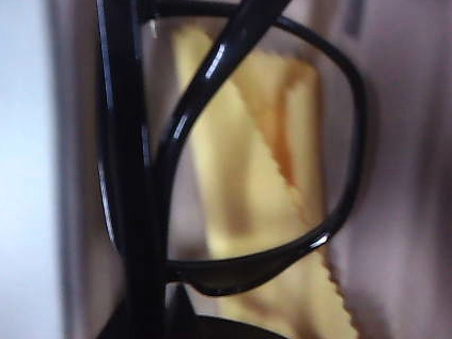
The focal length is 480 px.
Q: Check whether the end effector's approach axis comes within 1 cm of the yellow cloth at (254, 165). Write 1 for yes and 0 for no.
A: 0
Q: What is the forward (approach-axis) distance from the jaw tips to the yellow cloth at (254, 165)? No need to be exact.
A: 2 cm
